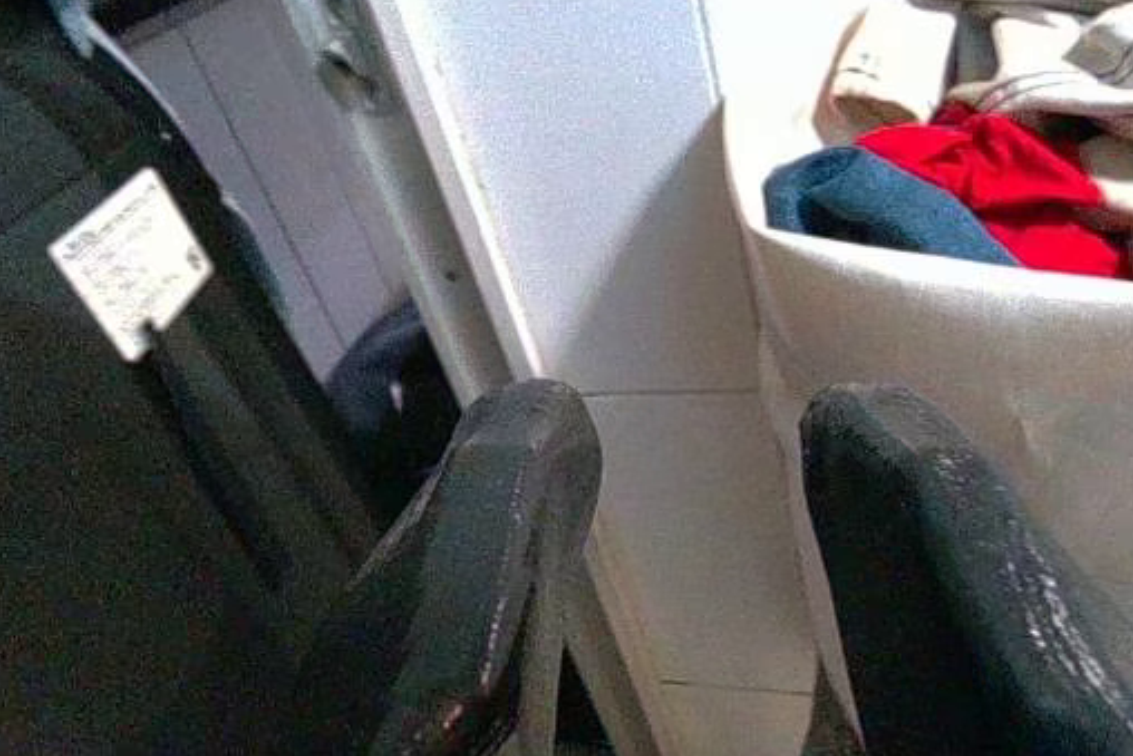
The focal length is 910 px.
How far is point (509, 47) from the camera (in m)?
0.385
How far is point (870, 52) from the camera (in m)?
0.406
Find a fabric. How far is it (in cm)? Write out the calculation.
Pixel: (1024, 186)
Opposite edges: (937, 125), (1127, 264)
Size in pixels = √((1127 - 937)² + (264 - 125)²) = 235 px
Actual size ≈ 9.2 cm
Depth = focal length × actual size / size in pixels = 910 × 9.2 / 235 = 35.6 cm
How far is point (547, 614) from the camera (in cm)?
7.5
